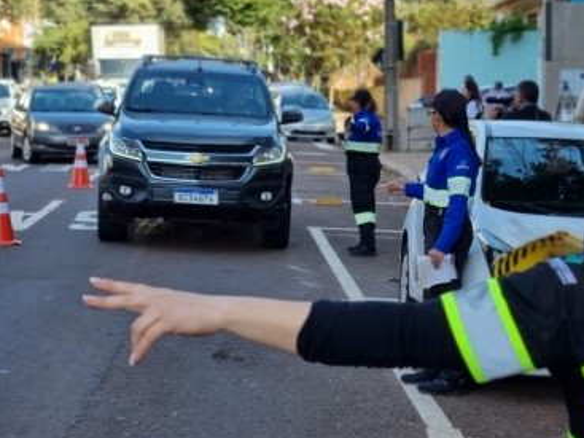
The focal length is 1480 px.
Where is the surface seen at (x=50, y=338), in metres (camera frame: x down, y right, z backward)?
(0.78, -1.58, -9.79)

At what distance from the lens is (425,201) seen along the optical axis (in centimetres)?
917

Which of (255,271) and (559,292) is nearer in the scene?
(559,292)

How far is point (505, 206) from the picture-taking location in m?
9.45

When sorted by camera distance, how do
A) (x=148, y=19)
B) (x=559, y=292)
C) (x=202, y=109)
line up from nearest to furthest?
1. (x=559, y=292)
2. (x=202, y=109)
3. (x=148, y=19)

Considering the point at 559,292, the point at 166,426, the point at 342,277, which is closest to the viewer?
the point at 559,292

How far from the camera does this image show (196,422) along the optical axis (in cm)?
742

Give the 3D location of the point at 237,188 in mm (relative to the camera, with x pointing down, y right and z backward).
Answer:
(-294, -524, -14428)

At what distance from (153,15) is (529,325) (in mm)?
66866

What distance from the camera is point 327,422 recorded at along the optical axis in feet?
24.5

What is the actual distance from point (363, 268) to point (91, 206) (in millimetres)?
6744

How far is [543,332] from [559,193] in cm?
758

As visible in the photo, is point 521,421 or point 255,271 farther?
point 255,271

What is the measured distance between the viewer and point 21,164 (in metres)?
29.5

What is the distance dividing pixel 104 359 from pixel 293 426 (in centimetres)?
204

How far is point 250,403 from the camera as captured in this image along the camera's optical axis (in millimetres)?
7889

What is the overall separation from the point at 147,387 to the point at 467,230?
2094mm

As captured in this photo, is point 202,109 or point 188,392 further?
point 202,109

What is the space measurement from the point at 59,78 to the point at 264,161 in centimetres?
6773

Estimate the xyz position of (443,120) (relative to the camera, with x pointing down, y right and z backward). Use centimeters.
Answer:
(-60, 92, -895)

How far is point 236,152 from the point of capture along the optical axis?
573 inches

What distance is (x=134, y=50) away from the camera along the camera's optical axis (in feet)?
158

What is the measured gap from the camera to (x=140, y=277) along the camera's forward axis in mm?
12680
